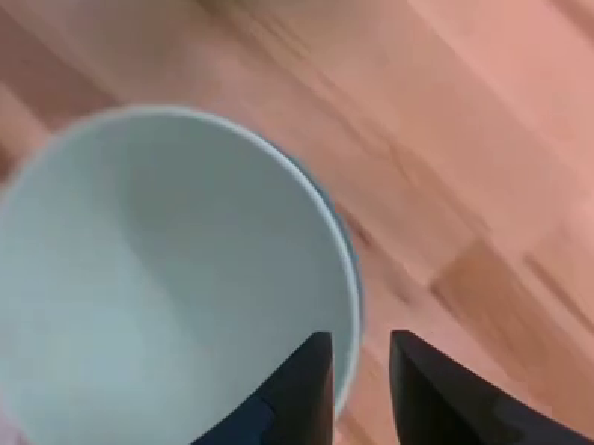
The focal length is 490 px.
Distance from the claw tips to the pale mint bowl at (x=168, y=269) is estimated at 155 millimetres.
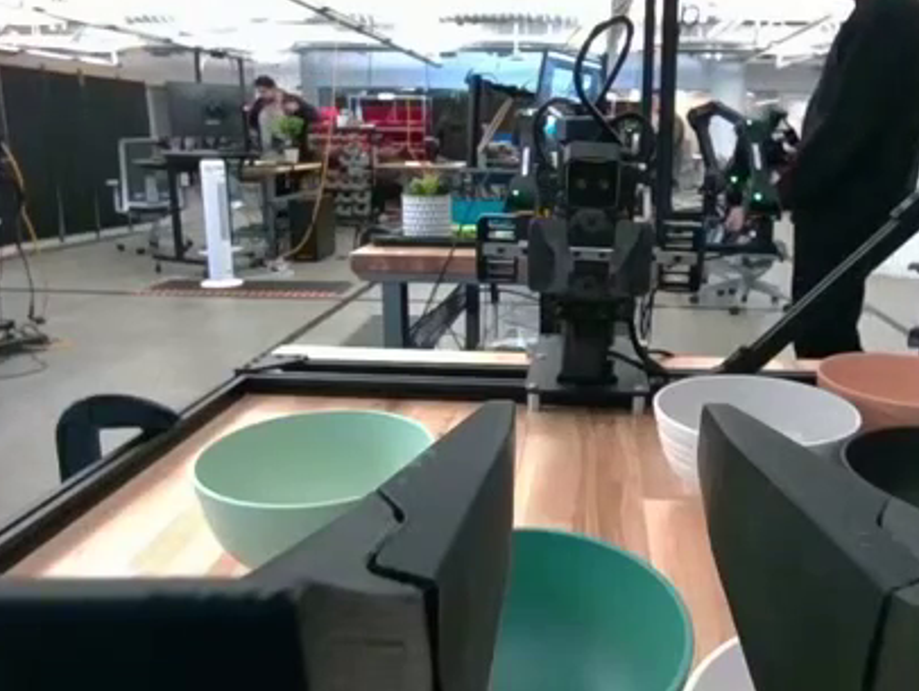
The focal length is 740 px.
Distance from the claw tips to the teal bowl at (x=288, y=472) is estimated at 448 millimetres.
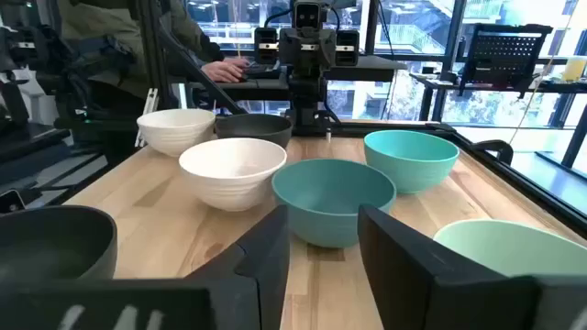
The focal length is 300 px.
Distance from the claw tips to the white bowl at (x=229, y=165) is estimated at 407 millimetres.
